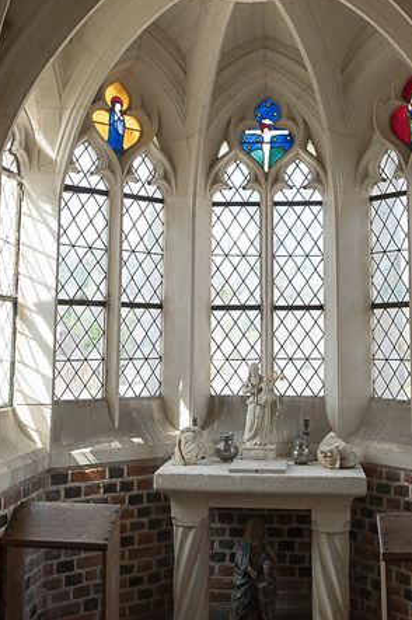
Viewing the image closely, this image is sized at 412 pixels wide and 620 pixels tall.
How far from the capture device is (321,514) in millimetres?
6486

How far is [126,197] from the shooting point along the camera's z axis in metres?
7.77

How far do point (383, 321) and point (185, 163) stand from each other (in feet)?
7.97

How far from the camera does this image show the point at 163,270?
26.3 feet

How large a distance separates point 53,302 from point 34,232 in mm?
624

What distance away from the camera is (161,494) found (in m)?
7.42

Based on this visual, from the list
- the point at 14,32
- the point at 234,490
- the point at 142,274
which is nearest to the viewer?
the point at 14,32

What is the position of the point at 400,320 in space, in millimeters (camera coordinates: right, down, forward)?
(1755, 96, 7354)

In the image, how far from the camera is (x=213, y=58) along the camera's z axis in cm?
753

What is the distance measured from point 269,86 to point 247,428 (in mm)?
3393

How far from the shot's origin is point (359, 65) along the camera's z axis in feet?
24.6

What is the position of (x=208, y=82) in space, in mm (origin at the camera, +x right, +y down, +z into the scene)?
(18, -2159, 7662)

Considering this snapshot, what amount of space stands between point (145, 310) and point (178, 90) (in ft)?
7.10

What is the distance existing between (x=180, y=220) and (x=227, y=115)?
118cm

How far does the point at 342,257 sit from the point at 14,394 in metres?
3.16

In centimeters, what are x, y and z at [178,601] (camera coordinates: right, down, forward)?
(-21, 229, 665)

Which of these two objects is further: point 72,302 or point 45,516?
point 72,302

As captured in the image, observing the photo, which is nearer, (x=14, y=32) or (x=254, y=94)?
(x=14, y=32)

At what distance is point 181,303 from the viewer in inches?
309

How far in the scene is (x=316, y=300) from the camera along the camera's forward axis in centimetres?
789

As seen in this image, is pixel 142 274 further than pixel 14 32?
Yes

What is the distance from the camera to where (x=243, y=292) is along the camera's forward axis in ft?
26.3

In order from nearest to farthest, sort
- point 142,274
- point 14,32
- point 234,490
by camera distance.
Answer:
point 14,32, point 234,490, point 142,274
